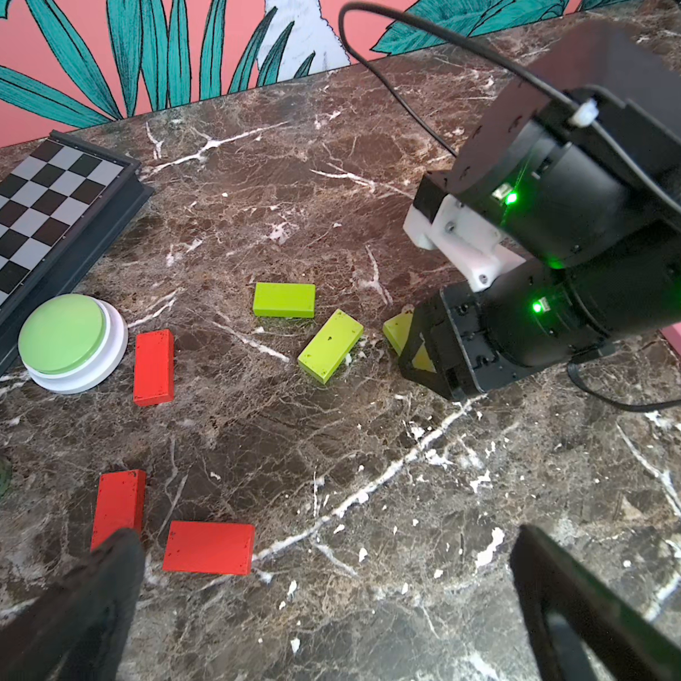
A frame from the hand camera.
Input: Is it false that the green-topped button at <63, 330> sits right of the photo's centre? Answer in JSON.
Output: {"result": "yes"}
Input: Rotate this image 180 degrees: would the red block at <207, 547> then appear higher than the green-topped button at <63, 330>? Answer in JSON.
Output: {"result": "yes"}
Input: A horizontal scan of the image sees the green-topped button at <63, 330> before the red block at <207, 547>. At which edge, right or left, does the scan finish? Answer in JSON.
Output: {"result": "right"}
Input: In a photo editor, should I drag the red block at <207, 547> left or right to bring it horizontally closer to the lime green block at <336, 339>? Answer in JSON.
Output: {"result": "right"}
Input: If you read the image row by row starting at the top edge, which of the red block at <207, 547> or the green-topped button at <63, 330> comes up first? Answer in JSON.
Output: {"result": "the green-topped button"}
